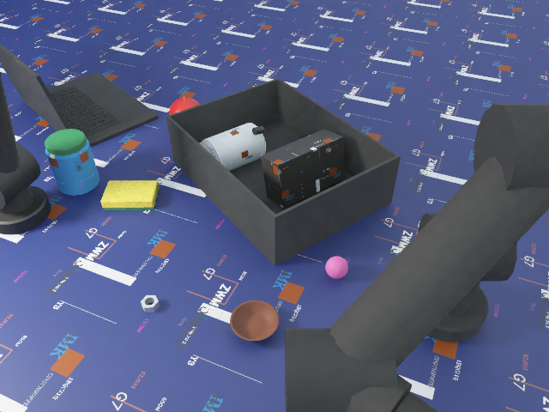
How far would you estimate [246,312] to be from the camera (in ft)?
2.74

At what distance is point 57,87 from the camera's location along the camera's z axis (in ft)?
4.63

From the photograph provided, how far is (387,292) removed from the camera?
0.52m

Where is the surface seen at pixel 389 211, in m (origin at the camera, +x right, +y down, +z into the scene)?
(0.235, 0.011, 1.034)

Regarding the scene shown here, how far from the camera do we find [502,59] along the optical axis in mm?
1564

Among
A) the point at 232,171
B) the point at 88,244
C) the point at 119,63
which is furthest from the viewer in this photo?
the point at 119,63

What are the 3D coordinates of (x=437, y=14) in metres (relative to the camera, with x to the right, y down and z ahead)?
(0.599, -0.703, 1.849)

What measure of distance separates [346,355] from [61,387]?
18.35 inches

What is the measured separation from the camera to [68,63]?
1.55m

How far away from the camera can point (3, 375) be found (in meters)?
0.76

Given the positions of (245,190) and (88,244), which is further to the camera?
(88,244)

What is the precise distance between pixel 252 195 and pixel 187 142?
23.8 cm

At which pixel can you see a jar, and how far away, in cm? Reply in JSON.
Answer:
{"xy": [72, 161], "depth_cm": 101.4}

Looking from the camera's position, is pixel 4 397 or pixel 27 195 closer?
pixel 4 397

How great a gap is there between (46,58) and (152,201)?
2.784ft

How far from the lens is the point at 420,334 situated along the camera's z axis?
1.679ft

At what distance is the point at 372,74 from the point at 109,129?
2.515 feet

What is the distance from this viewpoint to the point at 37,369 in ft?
2.51

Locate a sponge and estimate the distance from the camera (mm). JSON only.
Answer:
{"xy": [130, 195], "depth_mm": 1035}
